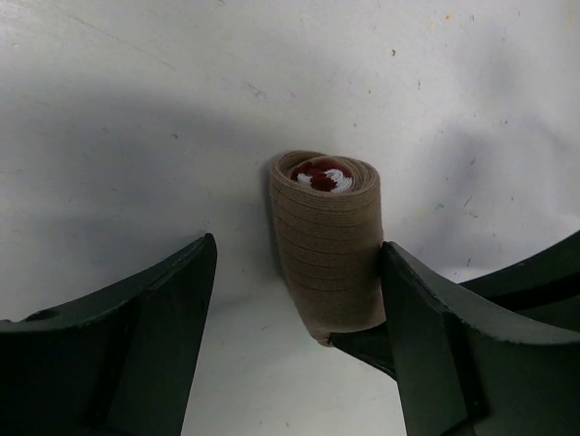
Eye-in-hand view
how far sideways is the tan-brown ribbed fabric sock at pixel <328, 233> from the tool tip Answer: Right by 0.012 metres
